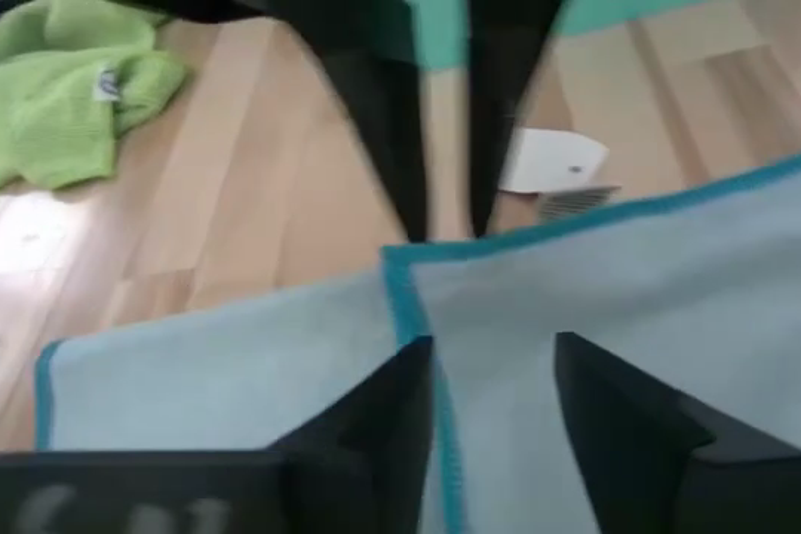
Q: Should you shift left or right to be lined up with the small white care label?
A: Left.
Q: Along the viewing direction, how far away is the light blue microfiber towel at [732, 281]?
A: 0.15 m.
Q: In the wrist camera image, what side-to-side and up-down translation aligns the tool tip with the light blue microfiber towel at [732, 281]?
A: Right 0.08 m, up 0.00 m.
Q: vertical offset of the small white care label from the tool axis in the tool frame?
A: Up 0.06 m.
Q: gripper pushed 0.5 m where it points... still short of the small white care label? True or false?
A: False.
